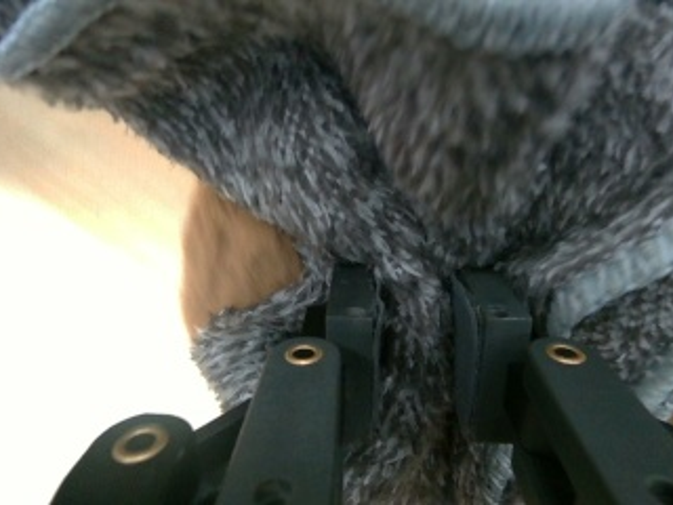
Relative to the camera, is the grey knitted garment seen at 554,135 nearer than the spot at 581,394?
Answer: no
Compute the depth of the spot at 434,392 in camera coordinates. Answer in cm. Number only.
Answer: 8.9
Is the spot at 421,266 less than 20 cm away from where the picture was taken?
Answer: yes
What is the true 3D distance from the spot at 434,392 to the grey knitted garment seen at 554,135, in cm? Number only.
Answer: 5.4
